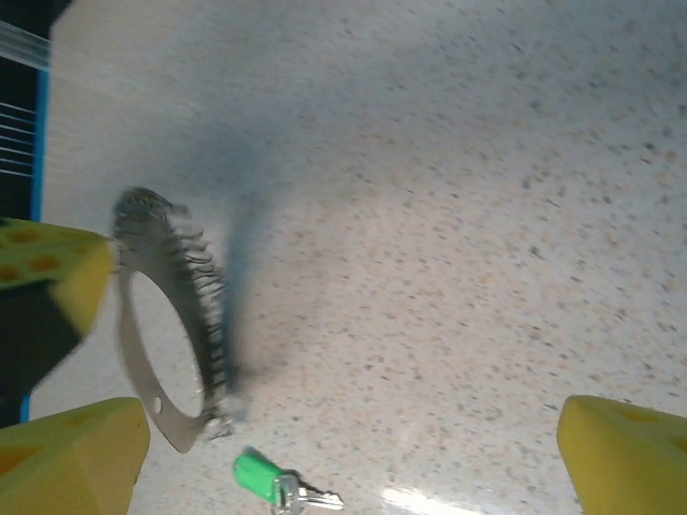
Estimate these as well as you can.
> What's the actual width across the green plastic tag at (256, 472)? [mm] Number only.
26
